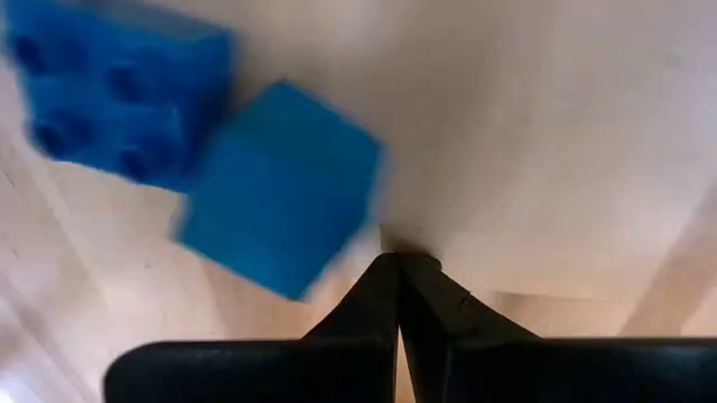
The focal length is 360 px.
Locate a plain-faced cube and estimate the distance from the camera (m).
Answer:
[280,184], 0.065 m

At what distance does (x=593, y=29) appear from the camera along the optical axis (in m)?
0.07

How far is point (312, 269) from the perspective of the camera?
73 millimetres

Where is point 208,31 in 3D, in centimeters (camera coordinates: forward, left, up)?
(7.0, 3.0, 3.3)

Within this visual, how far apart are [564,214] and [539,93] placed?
1.23 inches

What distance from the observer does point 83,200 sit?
0.356 feet

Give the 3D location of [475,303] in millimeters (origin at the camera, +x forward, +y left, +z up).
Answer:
(72, -22, -20)

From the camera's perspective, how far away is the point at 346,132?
0.256ft

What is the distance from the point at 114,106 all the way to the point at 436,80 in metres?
0.06

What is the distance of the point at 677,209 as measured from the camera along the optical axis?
8.3 centimetres

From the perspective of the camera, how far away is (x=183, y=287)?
123 millimetres

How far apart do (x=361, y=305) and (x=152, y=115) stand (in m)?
0.05

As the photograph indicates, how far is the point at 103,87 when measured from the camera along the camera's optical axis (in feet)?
0.20

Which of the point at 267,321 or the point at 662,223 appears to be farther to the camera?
the point at 267,321

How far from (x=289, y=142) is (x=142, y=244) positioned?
77 millimetres

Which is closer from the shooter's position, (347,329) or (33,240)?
(347,329)

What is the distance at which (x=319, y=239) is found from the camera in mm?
70

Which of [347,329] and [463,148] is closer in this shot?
[347,329]
